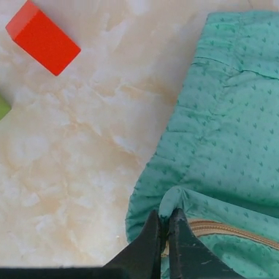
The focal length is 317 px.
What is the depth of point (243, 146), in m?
0.194
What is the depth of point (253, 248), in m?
0.181
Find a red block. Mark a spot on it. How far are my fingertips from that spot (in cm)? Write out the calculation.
Where the fingertips would meet: pixel (168, 216), depth ≈ 14.9 cm
Red block: pixel (43, 37), depth ≈ 19.9 cm
Ahead = object depth − fingertip depth = 19.9 − 14.9 = 5.0 cm
Right of the fingertips ≈ -7.9 cm
Down from the fingertips ≈ -10.7 cm
Distance = √(ahead² + right² + down²) = √(5.0² + (-7.9)² + (-10.7)²) = 14.2 cm
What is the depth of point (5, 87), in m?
0.219
